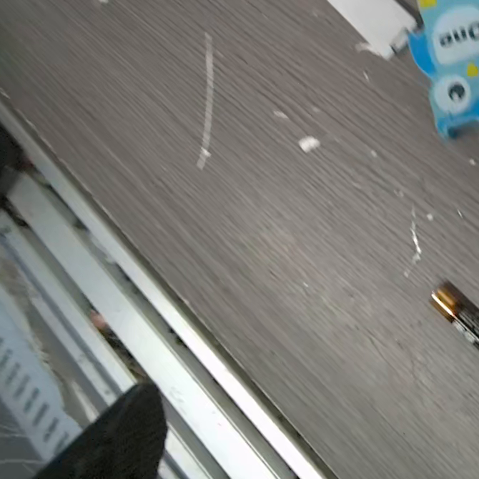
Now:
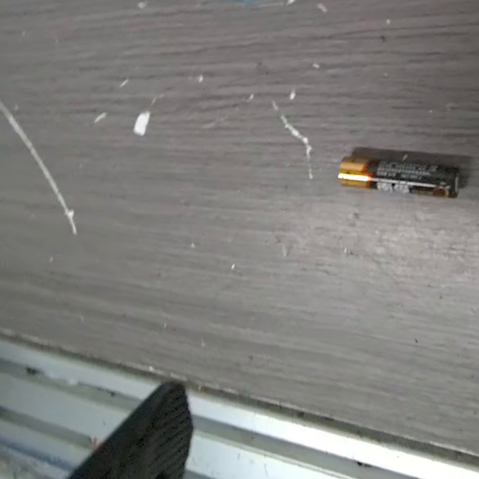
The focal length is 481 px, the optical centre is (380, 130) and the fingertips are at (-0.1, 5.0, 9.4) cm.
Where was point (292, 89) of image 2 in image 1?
[433, 212]
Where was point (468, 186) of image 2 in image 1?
out of view
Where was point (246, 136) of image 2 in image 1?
[378, 213]
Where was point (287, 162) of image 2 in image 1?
[396, 253]
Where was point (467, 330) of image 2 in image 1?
[444, 454]
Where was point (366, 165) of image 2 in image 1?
[454, 303]
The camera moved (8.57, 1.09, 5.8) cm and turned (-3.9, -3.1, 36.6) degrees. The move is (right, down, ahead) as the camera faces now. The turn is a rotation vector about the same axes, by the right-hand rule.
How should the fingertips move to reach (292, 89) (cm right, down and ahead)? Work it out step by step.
Same point in image 1: (433, 212)
Lens distortion: small
With the camera's turn undone = (433, 212) rotated by (3.9, 3.1, -36.6) degrees = (486, 126)
Parallax in x = 486 - 292 = 194 px
Pixels from centre = 486 - 380 = 106 px
Depth = (focal length * move right - pixels from centre * move ahead) / parallax = (481 * 8.57 - 106 * 5.8) / 194 = (4122.17 - 614.8) / 194 = 3507.37 / 194 = 18.1 cm
Right of the camera = (x - centre x) * depth / focal length = (292 - 380) * 18.1 / 481 = -3.3 cm
Down from the camera = (y - centre y) * depth / focal length = (89 - 130) * 18.1 / 481 = -1.5 cm
Offset = (right, down, depth) - fingertips = (-3.3, -1.5, 18.1) - (-0.1, 5.0, 9.4) = (-3.2, -6.5, 8.7) cm
Between the fingers? no
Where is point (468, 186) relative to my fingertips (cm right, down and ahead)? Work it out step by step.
Same point in image 1: out of view, so can't triangulate
Depth ~ 16.7 cm
Right of the camera ~ 3.1 cm
Down from the camera ~ 1.8 cm
Offset = (right, down, depth) - fingertips = (3.1, 1.8, 16.7) - (-0.1, 5.0, 9.4) = (3.2, -3.2, 7.3) cm
Between the fingers? no
